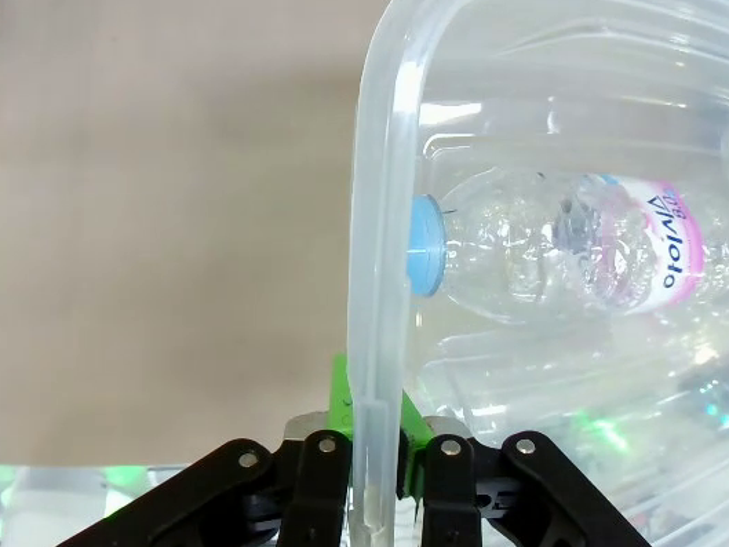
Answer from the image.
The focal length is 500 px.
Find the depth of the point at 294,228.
Roughly 360 millimetres
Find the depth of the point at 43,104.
Roughly 283 millimetres
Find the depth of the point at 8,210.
Roughly 295 millimetres
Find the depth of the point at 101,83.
Roughly 293 millimetres
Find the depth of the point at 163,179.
Roughly 324 millimetres
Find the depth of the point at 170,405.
Roughly 371 millimetres
